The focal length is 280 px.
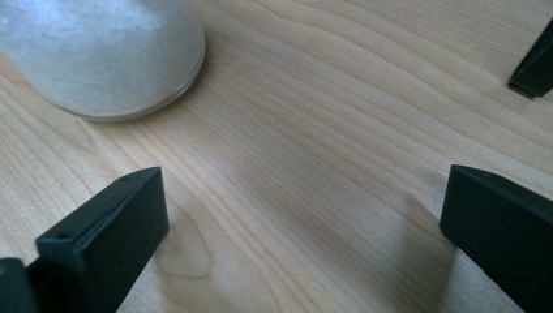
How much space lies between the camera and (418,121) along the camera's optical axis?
133 mm

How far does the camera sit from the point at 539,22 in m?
0.162

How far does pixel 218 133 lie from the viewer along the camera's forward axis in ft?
0.427

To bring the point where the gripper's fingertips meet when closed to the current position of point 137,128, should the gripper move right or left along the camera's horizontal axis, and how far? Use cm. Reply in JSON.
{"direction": "left", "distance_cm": 7.3}

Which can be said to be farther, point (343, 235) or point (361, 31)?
point (361, 31)

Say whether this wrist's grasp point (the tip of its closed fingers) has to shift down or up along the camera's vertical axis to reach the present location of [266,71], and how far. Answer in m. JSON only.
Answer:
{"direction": "up", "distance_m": 0.051}

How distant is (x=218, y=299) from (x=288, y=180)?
0.052 meters

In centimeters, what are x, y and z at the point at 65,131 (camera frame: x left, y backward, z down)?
(9.7, -13.0, -1.2)

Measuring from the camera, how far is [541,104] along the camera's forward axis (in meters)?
0.136

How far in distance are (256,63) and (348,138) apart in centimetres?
6.3

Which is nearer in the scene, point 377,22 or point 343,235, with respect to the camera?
point 343,235

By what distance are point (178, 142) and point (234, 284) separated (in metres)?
0.065

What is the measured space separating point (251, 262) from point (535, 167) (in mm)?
128

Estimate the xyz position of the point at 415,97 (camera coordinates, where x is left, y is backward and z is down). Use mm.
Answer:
(-69, -140, -29)

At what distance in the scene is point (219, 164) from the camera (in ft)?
0.405

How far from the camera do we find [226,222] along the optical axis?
11.2 centimetres

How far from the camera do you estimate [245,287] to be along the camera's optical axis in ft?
0.334

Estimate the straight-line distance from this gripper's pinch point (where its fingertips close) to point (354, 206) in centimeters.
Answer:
2.7

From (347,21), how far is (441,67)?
0.190ft

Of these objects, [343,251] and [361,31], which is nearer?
[343,251]

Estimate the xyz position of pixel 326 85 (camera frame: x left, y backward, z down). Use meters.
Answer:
(-0.026, -0.143, -0.036)

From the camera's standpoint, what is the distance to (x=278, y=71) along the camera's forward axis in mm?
147

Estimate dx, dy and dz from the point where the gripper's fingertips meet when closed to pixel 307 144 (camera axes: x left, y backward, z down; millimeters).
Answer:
(-5, -16, -12)

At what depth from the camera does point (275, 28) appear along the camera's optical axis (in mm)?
162

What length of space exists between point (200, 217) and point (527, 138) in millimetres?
150
